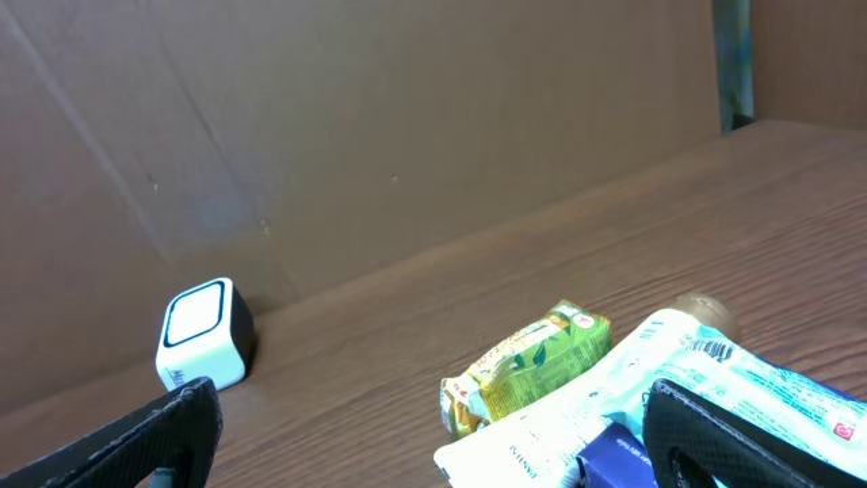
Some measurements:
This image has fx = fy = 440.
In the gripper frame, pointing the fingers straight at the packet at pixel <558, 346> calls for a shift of 0.090m right and 0.123m down.
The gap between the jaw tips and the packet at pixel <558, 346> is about 0.235m.
